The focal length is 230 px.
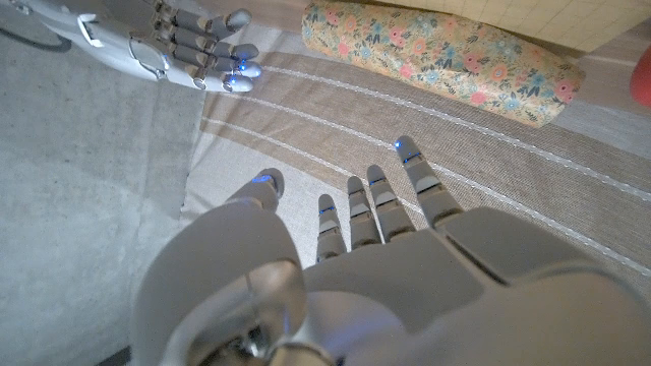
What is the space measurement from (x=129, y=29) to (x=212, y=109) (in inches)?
30.22

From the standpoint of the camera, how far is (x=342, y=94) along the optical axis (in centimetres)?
66.5

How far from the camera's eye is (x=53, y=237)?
2.354 feet

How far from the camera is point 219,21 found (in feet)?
0.875

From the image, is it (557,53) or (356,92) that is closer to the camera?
(557,53)

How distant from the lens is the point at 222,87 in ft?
0.844

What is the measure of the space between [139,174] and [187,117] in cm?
26.6

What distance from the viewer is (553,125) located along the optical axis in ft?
1.486

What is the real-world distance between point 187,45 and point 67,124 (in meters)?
0.684

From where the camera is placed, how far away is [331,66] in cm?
67.6

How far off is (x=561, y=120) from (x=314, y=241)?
0.643m

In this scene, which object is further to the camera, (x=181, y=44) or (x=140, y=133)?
(x=140, y=133)

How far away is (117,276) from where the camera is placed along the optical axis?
0.965m

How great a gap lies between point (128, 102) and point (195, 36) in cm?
68.3

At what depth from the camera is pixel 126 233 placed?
36.07 inches

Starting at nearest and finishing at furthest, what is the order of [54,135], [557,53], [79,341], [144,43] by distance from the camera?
[144,43]
[557,53]
[54,135]
[79,341]

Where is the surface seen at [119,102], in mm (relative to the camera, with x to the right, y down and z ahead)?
(-634, -252, 714)

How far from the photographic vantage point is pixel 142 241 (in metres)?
0.995

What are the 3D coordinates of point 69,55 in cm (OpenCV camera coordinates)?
(-65.7, -32.2, 59.4)

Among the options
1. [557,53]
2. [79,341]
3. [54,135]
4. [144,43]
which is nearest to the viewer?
[144,43]

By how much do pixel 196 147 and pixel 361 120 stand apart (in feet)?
2.479

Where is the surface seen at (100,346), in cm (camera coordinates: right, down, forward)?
(-99.8, 65.5, 102.6)
